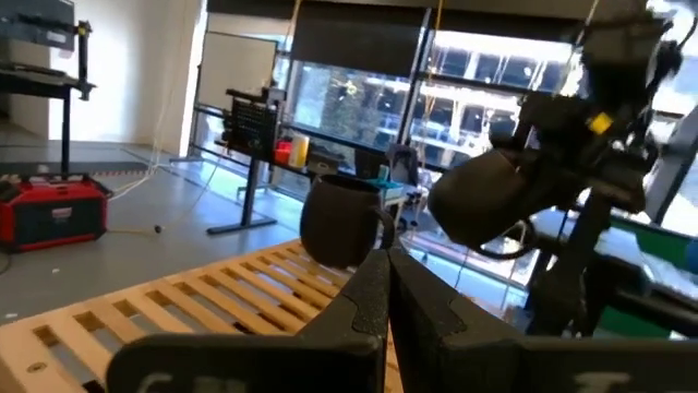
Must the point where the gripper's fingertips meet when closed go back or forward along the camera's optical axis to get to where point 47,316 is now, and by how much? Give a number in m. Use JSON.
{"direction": "forward", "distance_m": 0.153}

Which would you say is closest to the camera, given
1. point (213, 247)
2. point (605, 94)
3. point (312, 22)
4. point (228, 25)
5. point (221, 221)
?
point (605, 94)

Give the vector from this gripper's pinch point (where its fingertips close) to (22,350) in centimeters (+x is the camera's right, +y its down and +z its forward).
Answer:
(-22.7, 8.0, 12.1)

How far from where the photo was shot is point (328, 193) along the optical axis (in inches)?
17.38

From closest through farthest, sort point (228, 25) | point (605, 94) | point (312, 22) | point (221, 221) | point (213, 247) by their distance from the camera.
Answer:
point (605, 94)
point (213, 247)
point (221, 221)
point (312, 22)
point (228, 25)

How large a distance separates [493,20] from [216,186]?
10.892ft

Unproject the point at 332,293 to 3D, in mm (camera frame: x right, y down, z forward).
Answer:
(-23, 105, 398)

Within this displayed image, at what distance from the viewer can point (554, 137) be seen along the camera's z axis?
0.40 m

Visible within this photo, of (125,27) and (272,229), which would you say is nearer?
(272,229)

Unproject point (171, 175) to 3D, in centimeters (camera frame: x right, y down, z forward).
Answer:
(-214.7, -29.6, 417.8)

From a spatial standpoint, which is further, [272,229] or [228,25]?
[228,25]

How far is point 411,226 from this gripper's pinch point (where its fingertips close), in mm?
3054

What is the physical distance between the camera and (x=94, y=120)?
13.732 ft

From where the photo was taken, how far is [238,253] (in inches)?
105.68

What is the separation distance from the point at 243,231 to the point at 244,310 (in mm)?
2903

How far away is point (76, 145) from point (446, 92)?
4227 mm

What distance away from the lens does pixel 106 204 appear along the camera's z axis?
2.37m

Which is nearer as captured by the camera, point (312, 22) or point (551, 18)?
point (551, 18)

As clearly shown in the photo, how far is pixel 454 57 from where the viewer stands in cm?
328.1

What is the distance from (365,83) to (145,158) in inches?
114.59

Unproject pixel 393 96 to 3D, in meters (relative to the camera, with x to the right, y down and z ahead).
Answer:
(0.412, -1.043, 3.558)

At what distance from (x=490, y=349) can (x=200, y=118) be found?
5.02 metres

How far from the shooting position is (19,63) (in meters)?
2.38

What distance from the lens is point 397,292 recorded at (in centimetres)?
8.6

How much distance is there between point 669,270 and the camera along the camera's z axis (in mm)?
1191

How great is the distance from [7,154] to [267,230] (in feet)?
7.83

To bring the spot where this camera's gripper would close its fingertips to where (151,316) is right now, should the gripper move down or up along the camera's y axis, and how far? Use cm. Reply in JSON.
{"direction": "down", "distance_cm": 7.7}
